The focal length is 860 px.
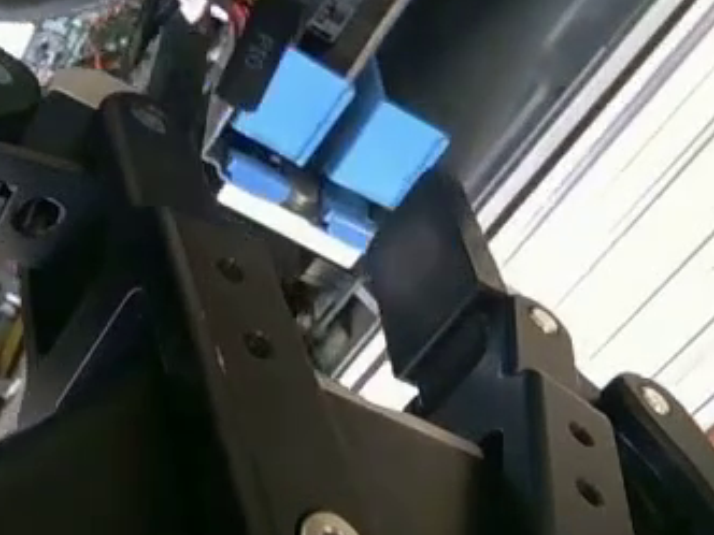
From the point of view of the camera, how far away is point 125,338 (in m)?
0.092

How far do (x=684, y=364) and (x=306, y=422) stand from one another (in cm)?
44.8

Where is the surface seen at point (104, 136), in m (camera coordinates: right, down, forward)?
(-0.033, -0.017, 0.109)

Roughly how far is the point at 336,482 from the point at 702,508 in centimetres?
5.8

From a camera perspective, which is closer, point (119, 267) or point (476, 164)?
point (119, 267)

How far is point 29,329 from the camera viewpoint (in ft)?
0.360

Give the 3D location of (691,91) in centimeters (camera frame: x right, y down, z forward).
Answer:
(15.0, -8.0, 39.2)

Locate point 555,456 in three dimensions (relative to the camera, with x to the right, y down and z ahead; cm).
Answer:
(2.1, 2.0, 9.6)

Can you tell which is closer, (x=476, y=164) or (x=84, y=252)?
(x=84, y=252)

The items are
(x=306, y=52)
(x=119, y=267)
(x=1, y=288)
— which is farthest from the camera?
(x=1, y=288)

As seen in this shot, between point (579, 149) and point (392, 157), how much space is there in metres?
0.208

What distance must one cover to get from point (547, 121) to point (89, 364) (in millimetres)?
152

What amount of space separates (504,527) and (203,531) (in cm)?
3.6

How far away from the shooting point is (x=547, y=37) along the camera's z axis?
0.789 ft

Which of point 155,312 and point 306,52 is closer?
point 155,312

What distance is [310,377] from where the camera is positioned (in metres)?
0.084

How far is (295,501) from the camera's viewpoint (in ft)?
0.230

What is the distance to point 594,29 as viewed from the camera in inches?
8.68

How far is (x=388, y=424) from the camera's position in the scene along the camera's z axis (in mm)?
96

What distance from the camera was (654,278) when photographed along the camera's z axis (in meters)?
0.450

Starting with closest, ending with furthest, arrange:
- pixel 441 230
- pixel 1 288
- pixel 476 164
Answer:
1. pixel 441 230
2. pixel 476 164
3. pixel 1 288

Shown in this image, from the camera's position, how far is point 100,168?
0.348 ft

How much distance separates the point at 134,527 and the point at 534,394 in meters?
0.054
